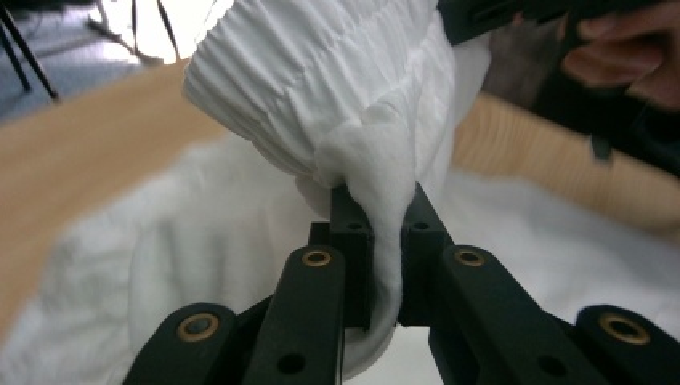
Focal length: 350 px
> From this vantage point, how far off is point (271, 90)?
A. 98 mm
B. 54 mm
A
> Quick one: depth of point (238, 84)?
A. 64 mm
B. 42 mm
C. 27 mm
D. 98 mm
D
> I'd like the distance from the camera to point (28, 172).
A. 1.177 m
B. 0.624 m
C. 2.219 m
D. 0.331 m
D
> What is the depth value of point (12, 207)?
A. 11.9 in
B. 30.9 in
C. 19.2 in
A
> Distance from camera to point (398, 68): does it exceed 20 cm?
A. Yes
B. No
B
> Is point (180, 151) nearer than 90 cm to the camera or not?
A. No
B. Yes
B
